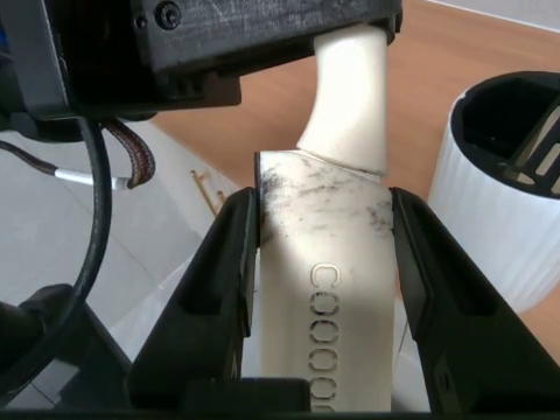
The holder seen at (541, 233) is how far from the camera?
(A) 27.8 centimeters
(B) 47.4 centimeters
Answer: A
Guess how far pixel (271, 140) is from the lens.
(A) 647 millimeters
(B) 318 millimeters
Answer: A
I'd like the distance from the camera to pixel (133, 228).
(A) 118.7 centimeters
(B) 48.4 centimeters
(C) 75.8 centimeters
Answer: A
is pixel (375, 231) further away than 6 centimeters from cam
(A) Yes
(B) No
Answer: A
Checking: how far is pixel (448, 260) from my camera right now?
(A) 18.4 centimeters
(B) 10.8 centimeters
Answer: B
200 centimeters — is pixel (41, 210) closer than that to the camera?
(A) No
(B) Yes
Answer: B
